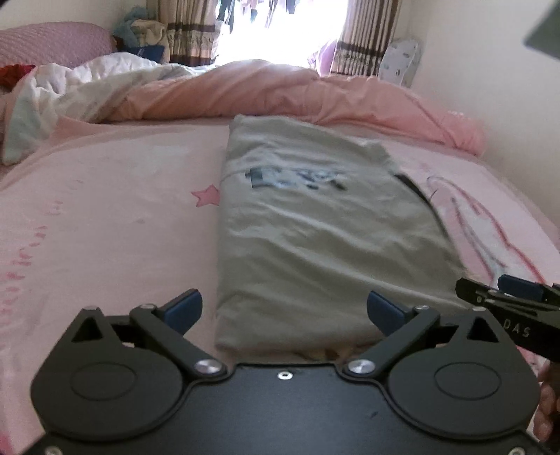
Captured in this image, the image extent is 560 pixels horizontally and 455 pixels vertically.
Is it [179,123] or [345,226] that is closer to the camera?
[345,226]

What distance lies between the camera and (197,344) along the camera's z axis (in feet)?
0.607

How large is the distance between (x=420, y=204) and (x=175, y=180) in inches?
13.71

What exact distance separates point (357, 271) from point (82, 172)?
455mm

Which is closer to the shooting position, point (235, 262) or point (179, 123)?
point (235, 262)

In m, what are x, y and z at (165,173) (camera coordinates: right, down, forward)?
(-0.193, -0.082, 0.374)

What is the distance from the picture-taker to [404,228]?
0.892ft

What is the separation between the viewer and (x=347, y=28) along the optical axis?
1900mm

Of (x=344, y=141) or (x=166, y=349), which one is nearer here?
(x=166, y=349)

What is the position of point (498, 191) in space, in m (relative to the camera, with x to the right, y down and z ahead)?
(0.619, -0.098, 0.571)

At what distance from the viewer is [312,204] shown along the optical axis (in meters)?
0.273

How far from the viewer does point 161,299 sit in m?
0.211

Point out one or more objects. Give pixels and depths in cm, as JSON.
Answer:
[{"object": "pink bed sheet", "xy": [105, 217], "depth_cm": 27.4}, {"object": "grey garment", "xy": [315, 224], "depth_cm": 24.7}]

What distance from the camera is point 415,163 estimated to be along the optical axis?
57.2cm

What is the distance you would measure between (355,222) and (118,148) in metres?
0.461

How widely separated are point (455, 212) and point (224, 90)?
64.1 cm

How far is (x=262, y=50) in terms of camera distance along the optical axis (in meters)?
2.713

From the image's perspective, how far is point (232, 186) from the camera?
0.945 ft
